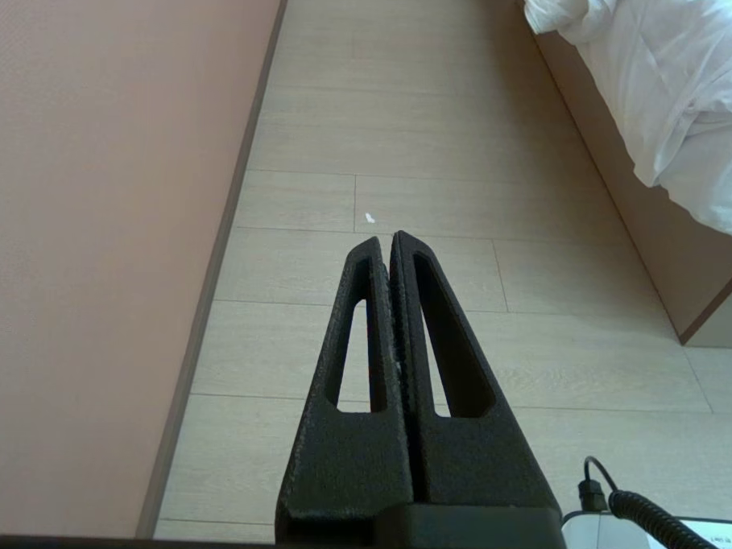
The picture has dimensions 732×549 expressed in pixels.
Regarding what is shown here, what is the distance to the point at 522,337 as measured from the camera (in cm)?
95.9

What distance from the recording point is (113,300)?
0.570m

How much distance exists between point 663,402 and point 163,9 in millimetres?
970

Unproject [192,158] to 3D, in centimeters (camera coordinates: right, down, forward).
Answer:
(-28.3, -18.8, 83.7)

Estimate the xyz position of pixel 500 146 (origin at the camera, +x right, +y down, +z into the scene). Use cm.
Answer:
(33.7, -32.6, 134.5)

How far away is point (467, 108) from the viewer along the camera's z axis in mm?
1451

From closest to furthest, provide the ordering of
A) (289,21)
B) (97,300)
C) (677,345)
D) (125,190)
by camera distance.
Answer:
(97,300) → (125,190) → (677,345) → (289,21)

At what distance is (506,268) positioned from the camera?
106.7 cm

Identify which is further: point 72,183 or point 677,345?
point 677,345

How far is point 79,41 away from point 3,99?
137 millimetres

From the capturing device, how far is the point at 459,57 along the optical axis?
64.90 inches

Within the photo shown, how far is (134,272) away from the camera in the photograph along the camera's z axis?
0.624m

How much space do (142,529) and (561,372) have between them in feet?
2.275

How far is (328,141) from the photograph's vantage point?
1312mm

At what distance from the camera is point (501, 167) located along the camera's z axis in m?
1.289

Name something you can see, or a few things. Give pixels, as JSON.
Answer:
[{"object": "coiled cable", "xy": [638, 506]}]

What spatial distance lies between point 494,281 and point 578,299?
16.2cm

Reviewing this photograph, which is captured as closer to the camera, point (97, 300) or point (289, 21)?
point (97, 300)
